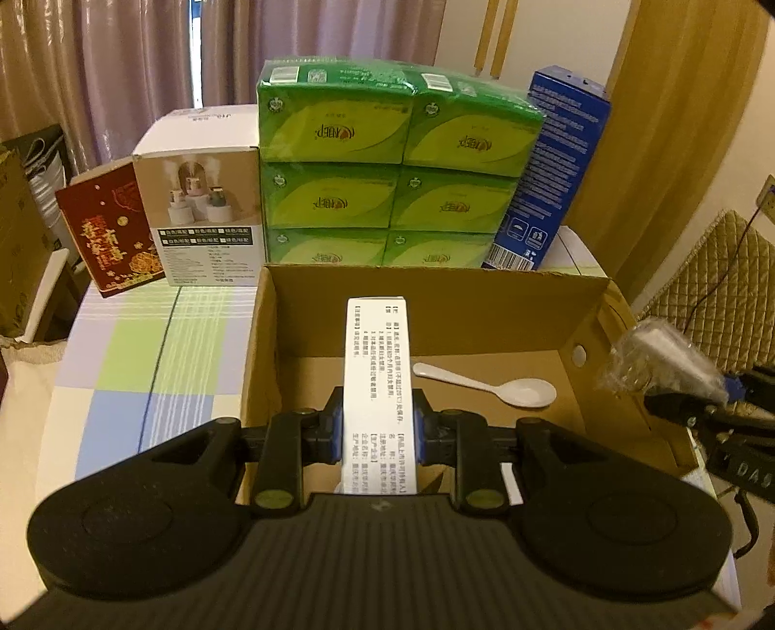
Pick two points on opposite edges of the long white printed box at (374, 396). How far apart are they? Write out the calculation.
Real size ≈ 2.5 cm
Opposite edges: (344, 396), (411, 396)
Size in pixels = 411 - 344 = 67 px
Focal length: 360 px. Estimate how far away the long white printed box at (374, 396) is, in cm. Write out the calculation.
Depth = focal length × real size / size in pixels = 360 × 2.5 / 67 = 13.4 cm
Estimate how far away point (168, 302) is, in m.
0.387
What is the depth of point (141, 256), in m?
0.362
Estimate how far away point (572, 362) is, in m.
0.385
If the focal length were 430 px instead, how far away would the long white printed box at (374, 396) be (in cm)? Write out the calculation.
Depth = focal length × real size / size in pixels = 430 × 2.5 / 67 = 16.0 cm
